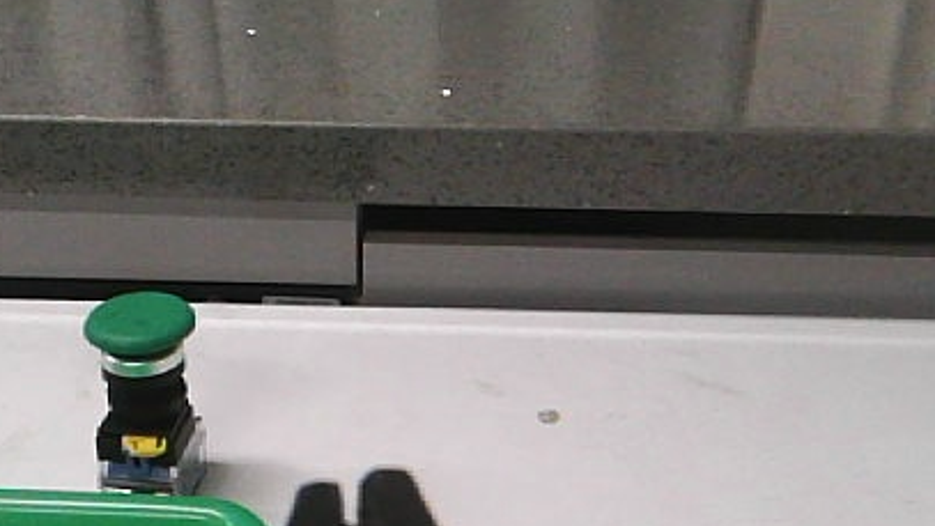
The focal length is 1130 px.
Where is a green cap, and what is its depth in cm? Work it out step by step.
Location: (138, 325)
Edge pixels: (86, 325), (194, 325)
Size in the image = 194 - 86 = 108 px
Real size ≈ 3.7 cm
Distance = focal length × real size / size in the image = 1130 × 3.7 / 108 = 38.7 cm
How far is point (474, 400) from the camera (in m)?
0.483
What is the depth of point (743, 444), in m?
0.454
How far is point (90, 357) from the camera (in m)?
0.520
